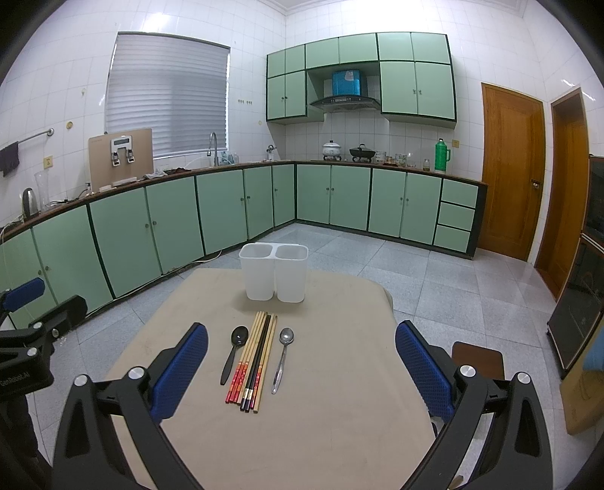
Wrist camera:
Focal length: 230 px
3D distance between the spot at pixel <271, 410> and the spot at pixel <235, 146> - 106.0 inches
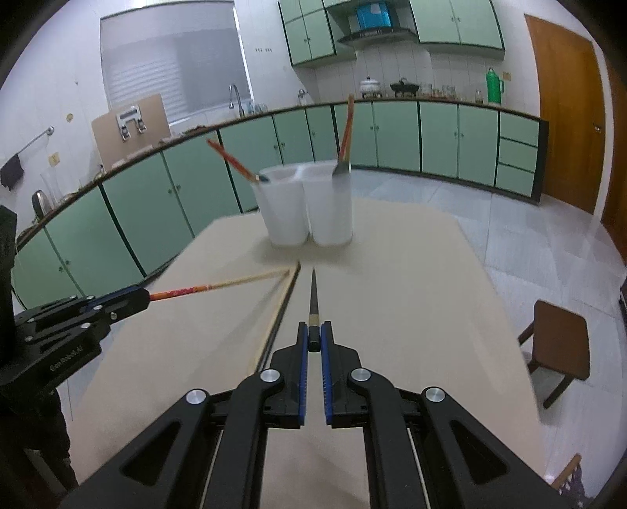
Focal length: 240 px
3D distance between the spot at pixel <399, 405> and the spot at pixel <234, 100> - 95.3 inches
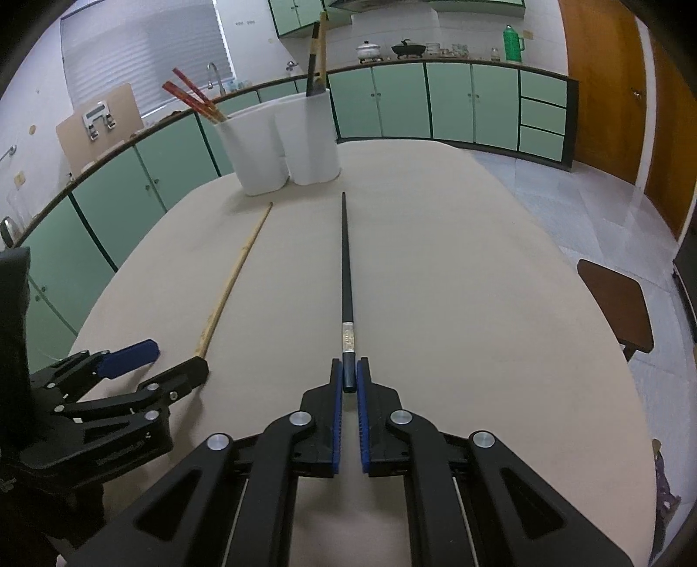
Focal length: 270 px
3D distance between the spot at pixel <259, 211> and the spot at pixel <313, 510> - 11.8 inches
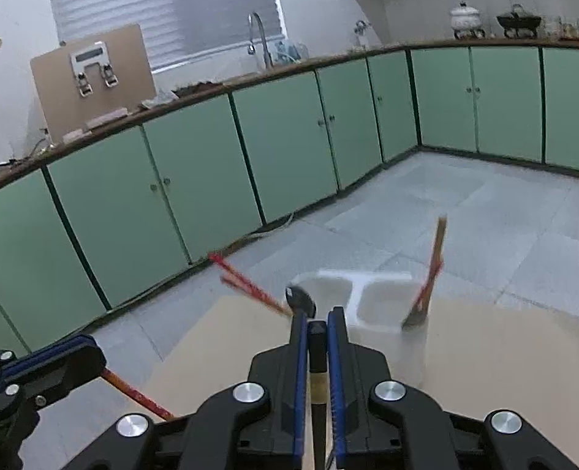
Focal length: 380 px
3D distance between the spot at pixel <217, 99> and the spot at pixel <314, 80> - 21.3 inches
